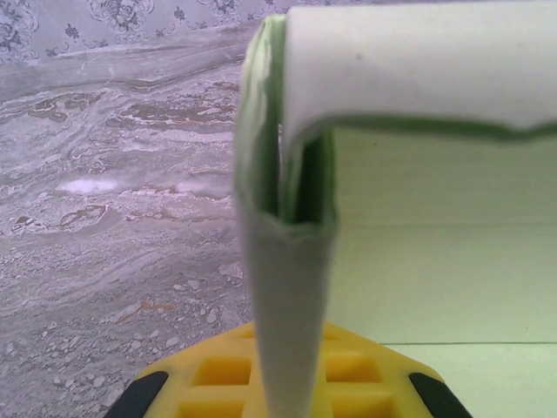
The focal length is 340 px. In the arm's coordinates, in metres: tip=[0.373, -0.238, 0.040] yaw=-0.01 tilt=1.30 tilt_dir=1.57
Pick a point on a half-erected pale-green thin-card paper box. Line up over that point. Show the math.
Half-erected pale-green thin-card paper box: at (399, 211)
Spot straight below the gripper: (289, 375)
Offset right in the picture ~ 0.025 m
Offset up in the picture ~ 0.007 m
Picture right, in the arm's axes = (cos(yaw), sin(yaw)) = (cos(-0.01), sin(-0.01)) = (1.000, -0.010)
Picture up, in the arm's axes = (-sin(yaw), cos(yaw)) = (0.010, 1.000)
Move = offset right * picture right + offset up * picture up = 0.025 * (1.000, -0.010) + 0.007 * (0.010, 1.000) = (0.025, 0.007) m
Goal = tip + move = (0.373, -0.238) + (0.025, 0.007) = (0.398, -0.231) m
Length of the move = sqrt(0.025**2 + 0.007**2) = 0.026 m
Lined up before moving (within 0.02 m)? 0.026 >= 0.02, so no
